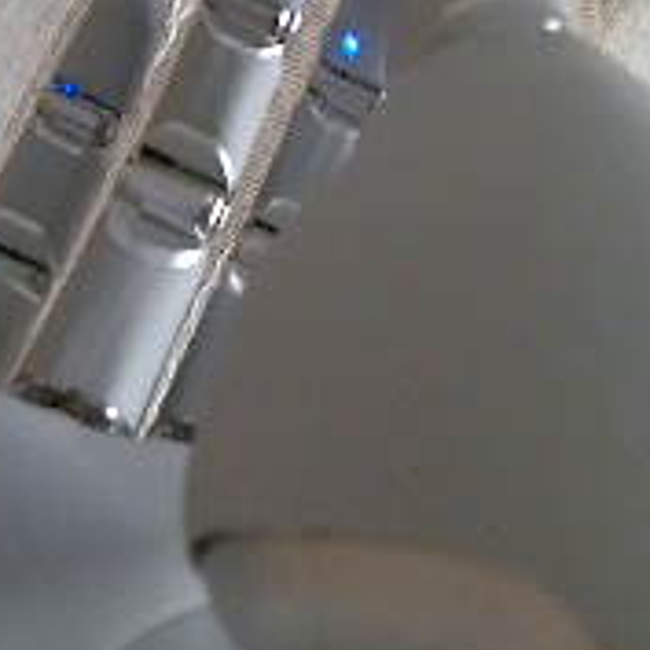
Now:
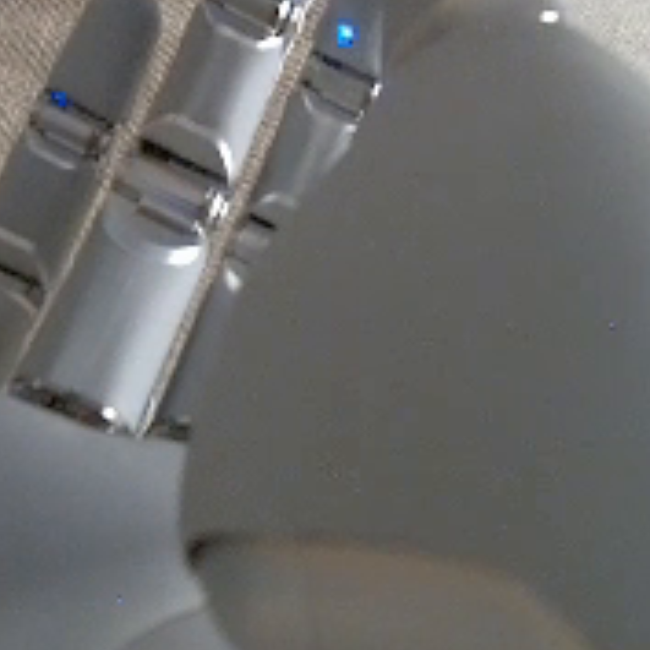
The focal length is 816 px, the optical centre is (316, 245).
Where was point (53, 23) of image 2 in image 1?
hidden
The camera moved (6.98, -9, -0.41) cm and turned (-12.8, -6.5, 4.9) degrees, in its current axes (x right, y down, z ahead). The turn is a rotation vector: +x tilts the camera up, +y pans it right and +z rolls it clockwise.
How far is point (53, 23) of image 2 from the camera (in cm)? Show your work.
In image 1: hidden, so can't triangulate
Estimated depth ~ 46.9 cm
